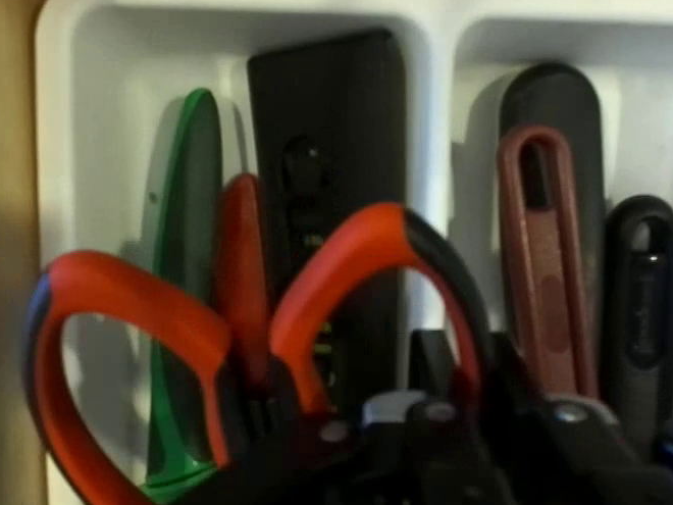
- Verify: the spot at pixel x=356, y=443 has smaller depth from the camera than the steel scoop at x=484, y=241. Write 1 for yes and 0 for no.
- I can't tell, because I don't see any steel scoop.
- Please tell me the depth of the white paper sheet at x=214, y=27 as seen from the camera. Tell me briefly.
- There isn't a white paper sheet in this view.
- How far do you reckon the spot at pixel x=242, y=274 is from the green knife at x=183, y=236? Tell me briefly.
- I'd say 2.3 cm.
